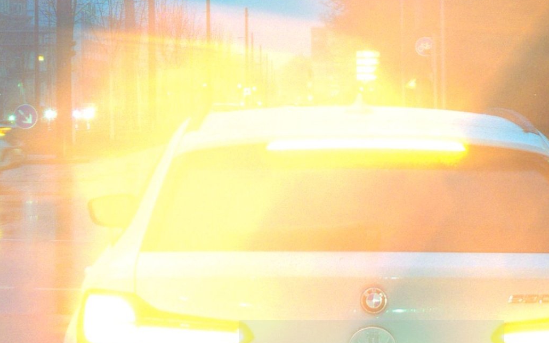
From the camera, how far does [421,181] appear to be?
4.91 metres

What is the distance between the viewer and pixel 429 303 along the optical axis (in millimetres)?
4874

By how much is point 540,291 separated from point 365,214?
51cm

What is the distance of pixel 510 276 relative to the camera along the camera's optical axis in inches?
193

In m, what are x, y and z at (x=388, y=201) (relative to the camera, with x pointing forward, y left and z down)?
(4.93, -0.31, 0.08)

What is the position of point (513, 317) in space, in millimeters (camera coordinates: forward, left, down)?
(4868, -636, 386)

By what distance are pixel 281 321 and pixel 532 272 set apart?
682mm

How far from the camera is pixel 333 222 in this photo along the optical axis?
4.93 meters

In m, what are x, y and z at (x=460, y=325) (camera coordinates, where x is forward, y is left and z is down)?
(4.86, -0.50, 0.41)

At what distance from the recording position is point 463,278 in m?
4.92

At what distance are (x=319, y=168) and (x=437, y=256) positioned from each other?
0.40m

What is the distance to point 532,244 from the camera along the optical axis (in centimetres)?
487

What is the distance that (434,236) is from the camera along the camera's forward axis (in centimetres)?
490

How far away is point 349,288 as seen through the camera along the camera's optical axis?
4857 millimetres

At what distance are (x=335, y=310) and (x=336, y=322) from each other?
0.03 m

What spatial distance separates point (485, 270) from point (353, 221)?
0.38 metres

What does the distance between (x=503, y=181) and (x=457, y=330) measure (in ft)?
1.36

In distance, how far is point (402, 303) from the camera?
16.0ft
